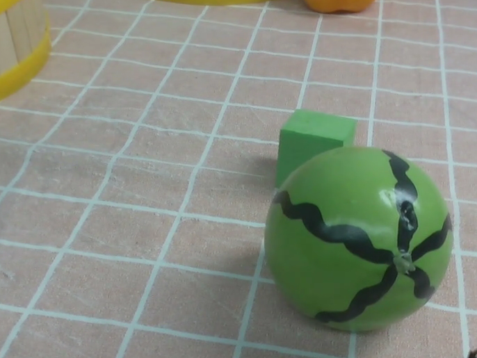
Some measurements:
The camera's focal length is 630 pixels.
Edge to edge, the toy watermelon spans 7.2 centimetres.
